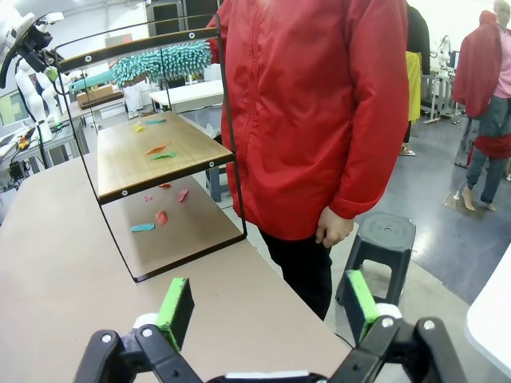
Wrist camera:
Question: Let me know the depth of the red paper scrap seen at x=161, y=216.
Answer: 58.5 cm

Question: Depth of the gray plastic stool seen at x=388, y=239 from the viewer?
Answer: 112.7 cm

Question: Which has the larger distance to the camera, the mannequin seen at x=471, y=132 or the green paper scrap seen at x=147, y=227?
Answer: the mannequin

